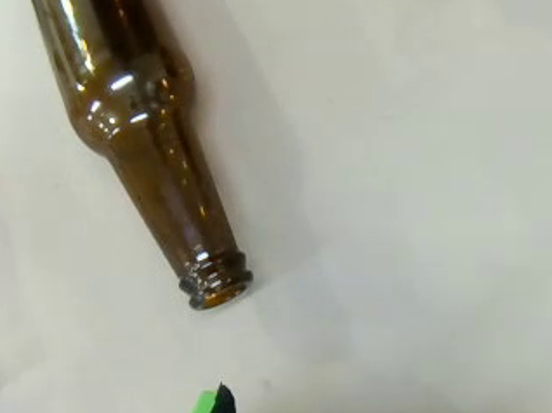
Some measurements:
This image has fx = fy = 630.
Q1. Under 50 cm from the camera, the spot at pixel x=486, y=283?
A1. Yes.

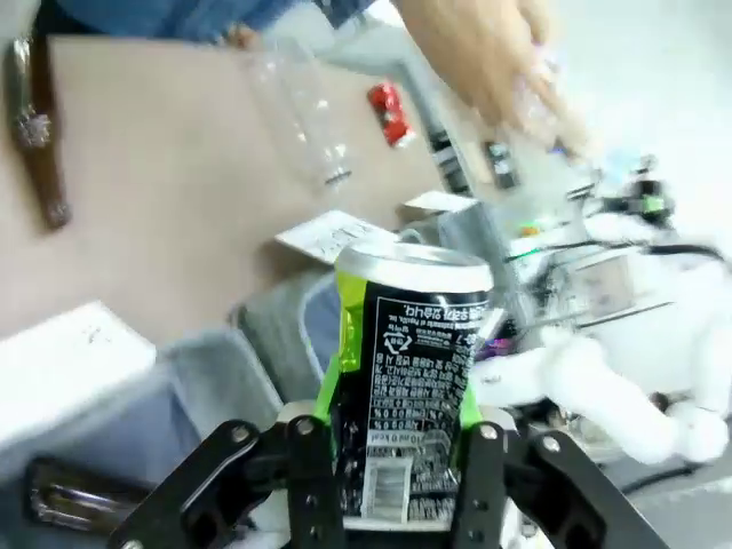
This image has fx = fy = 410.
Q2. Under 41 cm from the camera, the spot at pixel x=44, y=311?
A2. Yes.

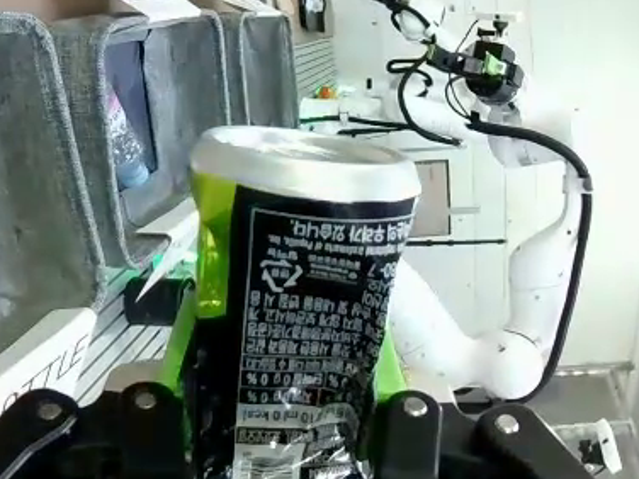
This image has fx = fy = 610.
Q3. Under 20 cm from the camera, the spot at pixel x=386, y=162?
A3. Yes.

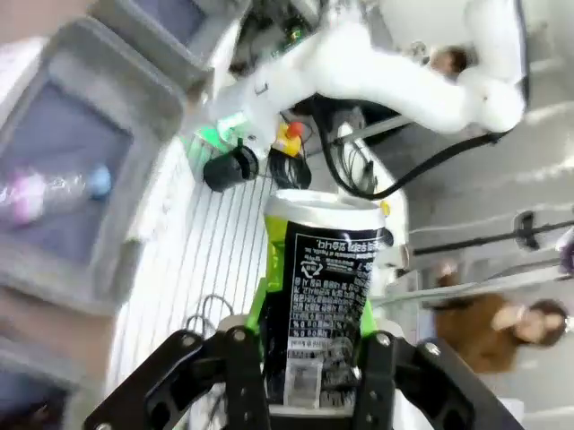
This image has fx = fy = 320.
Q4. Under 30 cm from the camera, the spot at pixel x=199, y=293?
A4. No.

